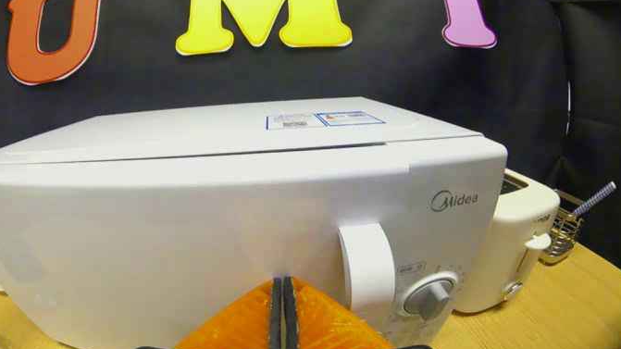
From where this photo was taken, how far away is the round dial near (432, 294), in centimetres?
Seen from the camera, the round dial near (432, 294) lies at a depth of 15.6 centimeters.
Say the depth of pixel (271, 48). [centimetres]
The estimated depth of pixel (271, 48) from the camera is 51.5 centimeters.
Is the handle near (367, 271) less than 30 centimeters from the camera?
Yes.
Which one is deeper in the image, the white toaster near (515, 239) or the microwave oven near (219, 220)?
Looking at the microwave oven near (219, 220) and the white toaster near (515, 239), the one further back is the white toaster.
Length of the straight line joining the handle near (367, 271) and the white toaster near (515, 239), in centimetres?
distance from the handle near (367, 271) to the white toaster near (515, 239) is roughly 19.3 centimeters
